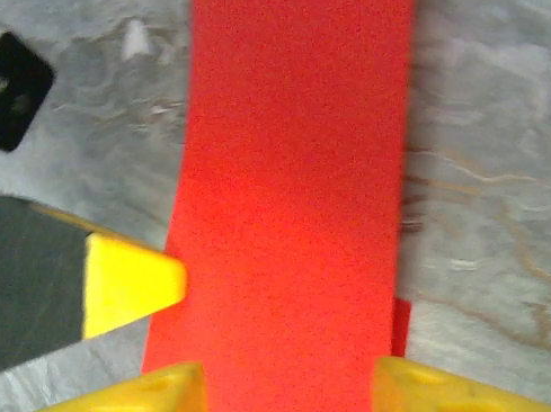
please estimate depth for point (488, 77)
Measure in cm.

I'd estimate 10.2 centimeters.

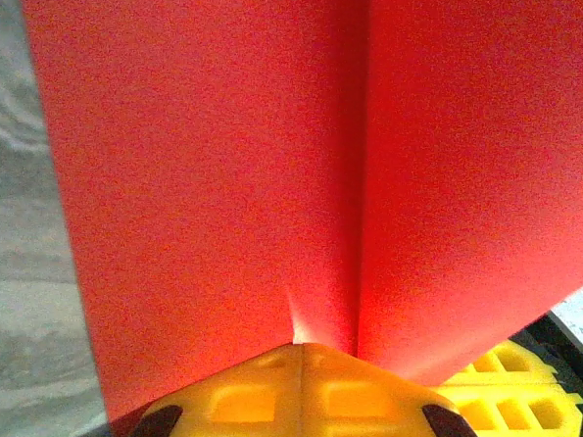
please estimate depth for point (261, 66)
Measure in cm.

I'd estimate 4.8 centimeters.

